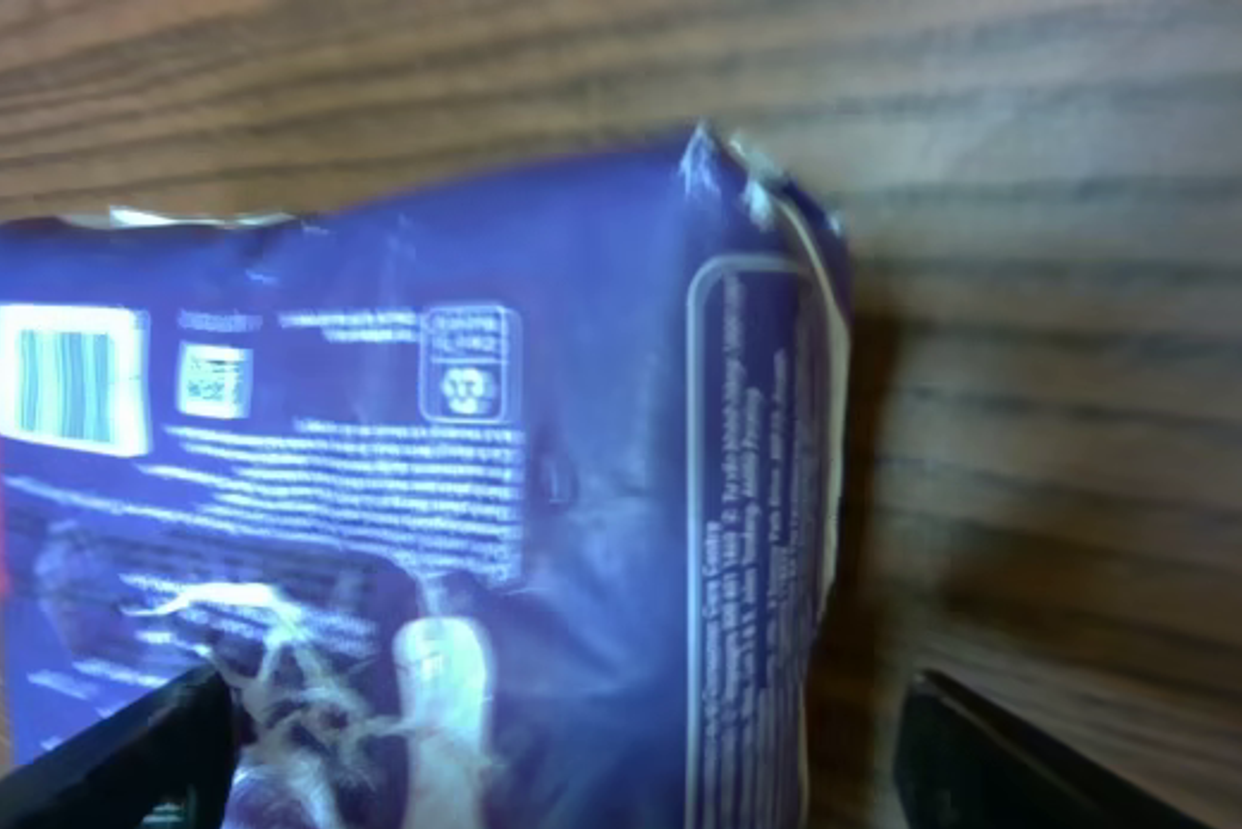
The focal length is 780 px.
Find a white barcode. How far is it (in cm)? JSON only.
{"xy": [68, 349], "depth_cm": 10.1}
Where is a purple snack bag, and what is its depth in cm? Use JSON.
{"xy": [412, 438], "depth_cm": 7.7}
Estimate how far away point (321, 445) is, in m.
0.082
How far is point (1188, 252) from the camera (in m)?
0.093
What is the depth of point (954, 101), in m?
0.102
